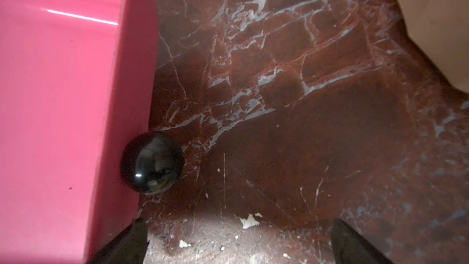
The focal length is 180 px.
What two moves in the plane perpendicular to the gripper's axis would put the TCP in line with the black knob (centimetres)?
To face the black knob head-on, the hand should translate 4 cm left and 3 cm up.
